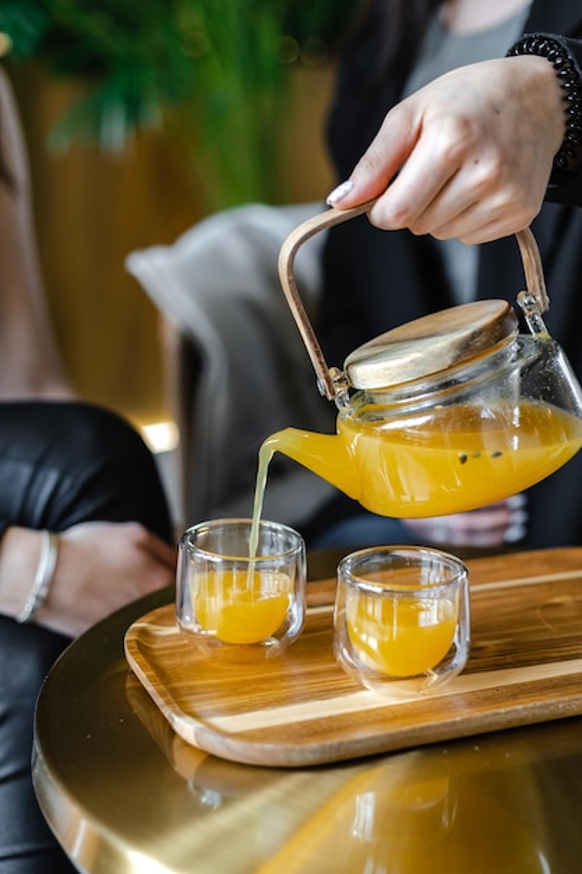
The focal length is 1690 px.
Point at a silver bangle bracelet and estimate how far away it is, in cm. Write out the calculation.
Position in the image: (41, 577)
Opposite edges: (28, 621), (55, 535)
Apparent span = √((55 − 28)² + (621 − 535)²) = 90 px
Physical span ≈ 4.9 cm
Depth = focal length × physical span ÷ apparent span = 1690 × 4.9 ÷ 90 = 92.0 cm
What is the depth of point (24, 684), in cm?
86.4
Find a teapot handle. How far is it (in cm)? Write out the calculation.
Position in the image: (341, 217)
Opposite edges: (285, 292), (539, 261)
Apparent span = √((539 − 285)² + (292 − 261)²) = 256 px
Physical span ≈ 11.6 cm
Depth = focal length × physical span ÷ apparent span = 1690 × 11.6 ÷ 256 = 76.6 cm
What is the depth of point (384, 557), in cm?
80.9
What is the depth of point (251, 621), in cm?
78.0
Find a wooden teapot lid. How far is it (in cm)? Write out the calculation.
Position in the image: (430, 344)
Opposite edges: (345, 374), (515, 314)
Apparent span = √((515 − 345)² + (374 − 314)²) = 180 px
Physical span ≈ 7.9 cm
Depth = focal length × physical span ÷ apparent span = 1690 × 7.9 ÷ 180 = 74.2 cm
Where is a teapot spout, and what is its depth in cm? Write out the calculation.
Position in the image: (317, 457)
Opposite edges: (271, 434), (357, 476)
Apparent span = √((357 − 271)² + (476 − 434)²) = 96 px
Physical span ≈ 4.4 cm
Depth = focal length × physical span ÷ apparent span = 1690 × 4.4 ÷ 96 = 77.5 cm
